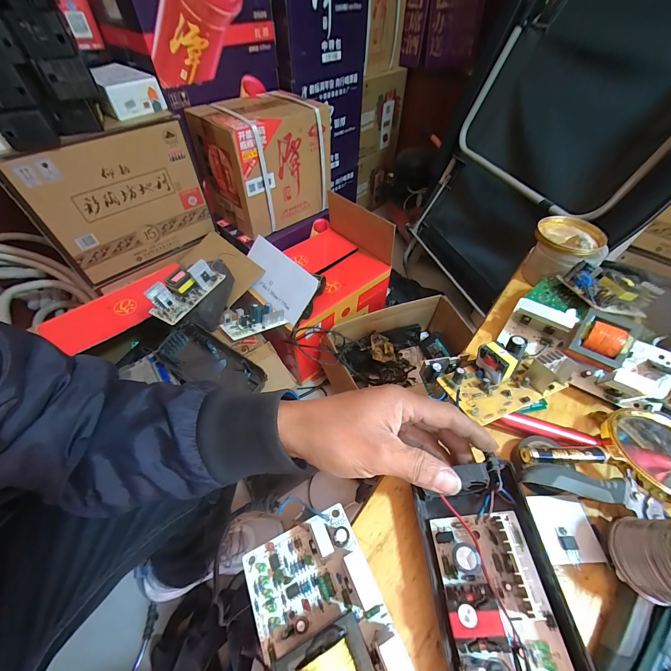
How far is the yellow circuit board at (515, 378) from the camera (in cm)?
30.1
